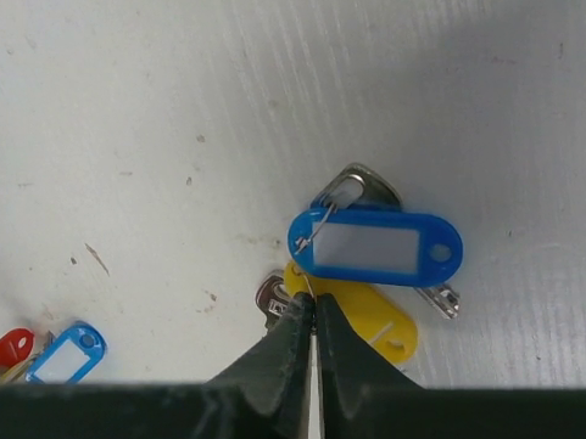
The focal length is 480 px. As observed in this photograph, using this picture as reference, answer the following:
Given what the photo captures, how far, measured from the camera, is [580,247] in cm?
10.9

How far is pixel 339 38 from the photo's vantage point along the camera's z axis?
113 millimetres

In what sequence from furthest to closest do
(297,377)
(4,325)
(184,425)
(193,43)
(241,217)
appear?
1. (4,325)
2. (241,217)
3. (193,43)
4. (297,377)
5. (184,425)

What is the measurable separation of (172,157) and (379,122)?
0.231ft

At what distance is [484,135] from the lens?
108 millimetres

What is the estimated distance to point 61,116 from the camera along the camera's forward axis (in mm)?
169

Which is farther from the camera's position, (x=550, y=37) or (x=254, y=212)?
(x=254, y=212)

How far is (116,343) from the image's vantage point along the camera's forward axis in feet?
0.742

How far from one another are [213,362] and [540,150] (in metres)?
0.150

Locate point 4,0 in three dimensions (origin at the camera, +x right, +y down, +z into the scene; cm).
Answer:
(-9.0, -6.8, 15.6)

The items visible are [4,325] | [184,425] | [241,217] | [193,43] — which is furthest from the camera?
[4,325]

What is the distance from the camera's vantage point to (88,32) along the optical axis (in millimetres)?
147

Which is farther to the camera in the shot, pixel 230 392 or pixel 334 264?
pixel 334 264

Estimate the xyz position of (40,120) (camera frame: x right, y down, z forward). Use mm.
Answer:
(-90, -35, 176)

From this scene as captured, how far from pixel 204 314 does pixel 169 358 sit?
0.041 m

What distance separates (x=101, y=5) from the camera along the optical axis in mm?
140

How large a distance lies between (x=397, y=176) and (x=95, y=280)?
14.6 centimetres

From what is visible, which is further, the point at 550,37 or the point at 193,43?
the point at 193,43

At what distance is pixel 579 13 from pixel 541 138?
0.025 m

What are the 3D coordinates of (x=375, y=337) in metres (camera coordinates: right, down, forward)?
(0.026, 0.037, 0.144)

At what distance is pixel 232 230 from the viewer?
0.158 metres

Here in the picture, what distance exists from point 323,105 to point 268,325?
8.4 cm

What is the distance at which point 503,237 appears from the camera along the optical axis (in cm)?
11.6
